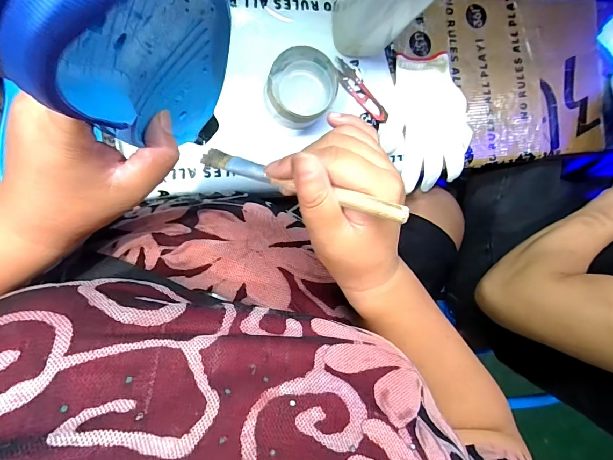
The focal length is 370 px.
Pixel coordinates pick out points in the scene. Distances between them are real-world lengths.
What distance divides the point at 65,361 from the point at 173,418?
53mm

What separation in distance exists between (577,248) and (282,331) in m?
0.429

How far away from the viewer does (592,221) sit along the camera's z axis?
0.483 metres

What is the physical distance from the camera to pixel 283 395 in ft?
0.588

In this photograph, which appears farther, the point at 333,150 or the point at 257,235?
the point at 257,235

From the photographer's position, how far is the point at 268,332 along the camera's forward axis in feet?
0.695

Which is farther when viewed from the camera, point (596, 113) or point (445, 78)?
point (596, 113)

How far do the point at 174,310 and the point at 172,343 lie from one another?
0.020 metres

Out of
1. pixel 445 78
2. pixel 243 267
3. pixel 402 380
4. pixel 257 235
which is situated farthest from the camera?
pixel 445 78

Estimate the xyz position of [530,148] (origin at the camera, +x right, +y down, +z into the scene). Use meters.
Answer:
(0.347, -0.127, 0.566)

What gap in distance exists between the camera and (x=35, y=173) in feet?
0.646

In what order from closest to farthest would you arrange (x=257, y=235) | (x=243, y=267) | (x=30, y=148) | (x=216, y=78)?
(x=30, y=148), (x=216, y=78), (x=243, y=267), (x=257, y=235)

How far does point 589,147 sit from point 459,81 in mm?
261

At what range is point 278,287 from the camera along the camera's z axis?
283 millimetres

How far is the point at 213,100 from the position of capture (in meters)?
0.268

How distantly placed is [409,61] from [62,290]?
48.6cm

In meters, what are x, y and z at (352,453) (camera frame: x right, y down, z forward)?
(0.022, 0.108, 0.176)

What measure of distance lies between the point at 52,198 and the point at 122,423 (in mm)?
130

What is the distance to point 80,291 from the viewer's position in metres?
0.186

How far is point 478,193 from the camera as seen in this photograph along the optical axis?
710 mm

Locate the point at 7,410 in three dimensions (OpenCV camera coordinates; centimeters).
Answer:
(-11.8, 7.1, 14.4)

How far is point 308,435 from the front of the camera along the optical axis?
175mm

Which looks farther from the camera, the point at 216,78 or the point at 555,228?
the point at 555,228
